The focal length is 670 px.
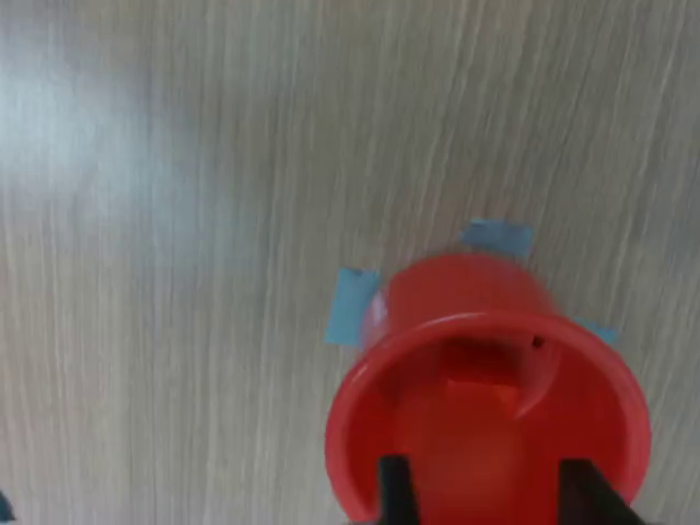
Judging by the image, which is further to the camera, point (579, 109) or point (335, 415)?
point (579, 109)

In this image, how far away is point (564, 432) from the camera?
0.795ft

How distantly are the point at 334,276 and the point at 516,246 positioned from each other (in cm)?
7.0

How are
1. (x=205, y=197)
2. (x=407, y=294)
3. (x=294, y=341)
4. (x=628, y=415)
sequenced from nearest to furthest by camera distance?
(x=628, y=415) → (x=407, y=294) → (x=205, y=197) → (x=294, y=341)

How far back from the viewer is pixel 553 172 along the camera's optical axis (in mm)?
242

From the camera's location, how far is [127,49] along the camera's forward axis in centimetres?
23.4

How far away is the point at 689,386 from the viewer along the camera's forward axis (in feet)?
0.887

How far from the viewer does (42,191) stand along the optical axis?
0.254 m

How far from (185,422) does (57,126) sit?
5.15 inches

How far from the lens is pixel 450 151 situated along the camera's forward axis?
0.241 m

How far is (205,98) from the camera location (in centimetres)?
23.9

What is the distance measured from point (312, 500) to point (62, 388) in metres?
0.118

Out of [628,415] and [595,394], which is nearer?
[628,415]

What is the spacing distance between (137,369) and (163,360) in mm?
12

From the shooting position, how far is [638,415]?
0.191 metres

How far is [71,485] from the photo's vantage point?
30.3 cm

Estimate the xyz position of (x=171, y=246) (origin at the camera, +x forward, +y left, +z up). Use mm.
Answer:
(260, 69, 7)

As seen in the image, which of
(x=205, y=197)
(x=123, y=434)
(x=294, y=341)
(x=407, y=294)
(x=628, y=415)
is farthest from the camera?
(x=123, y=434)

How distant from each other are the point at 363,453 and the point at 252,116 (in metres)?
0.123

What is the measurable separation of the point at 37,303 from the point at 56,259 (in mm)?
22

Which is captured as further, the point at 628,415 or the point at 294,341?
the point at 294,341

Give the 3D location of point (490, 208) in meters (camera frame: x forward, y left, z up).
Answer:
(0.248, -0.052, 0.021)

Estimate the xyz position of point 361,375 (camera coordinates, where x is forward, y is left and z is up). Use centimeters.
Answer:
(19.1, -0.4, -3.2)
